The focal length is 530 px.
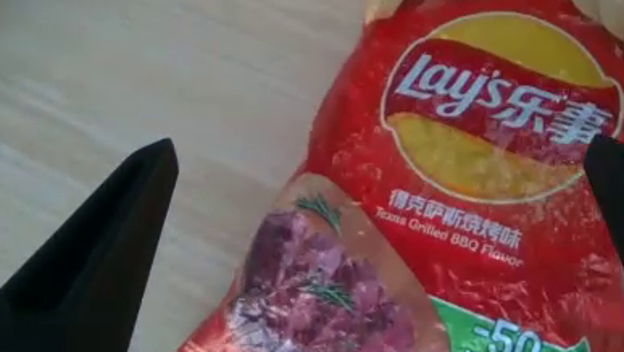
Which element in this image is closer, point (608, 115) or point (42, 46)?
point (608, 115)

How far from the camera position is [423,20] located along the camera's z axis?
0.21 meters

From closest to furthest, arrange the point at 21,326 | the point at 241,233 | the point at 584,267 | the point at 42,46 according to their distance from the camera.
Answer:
the point at 21,326 < the point at 584,267 < the point at 241,233 < the point at 42,46

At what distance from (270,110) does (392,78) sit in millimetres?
81

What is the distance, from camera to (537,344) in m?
0.17

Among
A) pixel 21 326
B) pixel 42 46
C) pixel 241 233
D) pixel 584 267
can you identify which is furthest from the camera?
pixel 42 46

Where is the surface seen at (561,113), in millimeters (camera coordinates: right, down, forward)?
(90, -22, 185)

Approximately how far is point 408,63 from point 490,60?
0.102 ft

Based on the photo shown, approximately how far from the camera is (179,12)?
0.30 metres

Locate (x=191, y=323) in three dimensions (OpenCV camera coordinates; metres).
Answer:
(-0.050, 0.062, 0.226)

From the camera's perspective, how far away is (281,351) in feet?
0.62

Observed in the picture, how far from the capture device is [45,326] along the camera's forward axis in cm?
7.4

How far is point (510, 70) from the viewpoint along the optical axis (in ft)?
0.64

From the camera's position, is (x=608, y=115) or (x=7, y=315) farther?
(x=608, y=115)

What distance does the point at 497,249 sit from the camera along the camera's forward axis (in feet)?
0.57

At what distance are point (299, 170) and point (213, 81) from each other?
0.309 feet

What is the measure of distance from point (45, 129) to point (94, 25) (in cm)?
6.9

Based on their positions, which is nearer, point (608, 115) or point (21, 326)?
point (21, 326)

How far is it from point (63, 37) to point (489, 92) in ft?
0.79

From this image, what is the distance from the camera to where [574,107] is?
0.607 feet

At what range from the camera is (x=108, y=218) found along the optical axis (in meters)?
0.10

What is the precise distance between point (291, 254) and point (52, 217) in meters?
0.14

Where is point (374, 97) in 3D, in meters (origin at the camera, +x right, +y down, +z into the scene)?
(0.025, -0.030, 0.203)
